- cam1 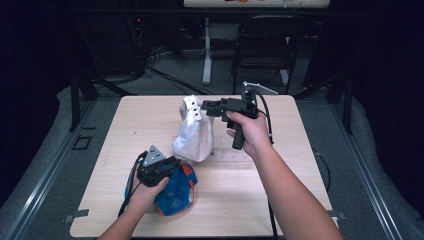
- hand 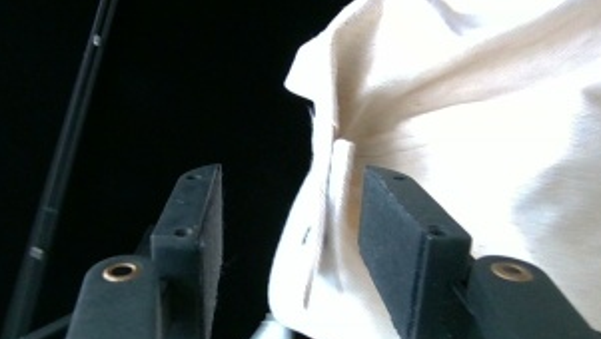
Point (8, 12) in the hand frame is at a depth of 36.9 inches.
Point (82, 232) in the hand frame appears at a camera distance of 41.3 inches.
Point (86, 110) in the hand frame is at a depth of 40.5 inches.
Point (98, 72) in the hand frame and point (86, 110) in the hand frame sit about 3.9 inches from each other.
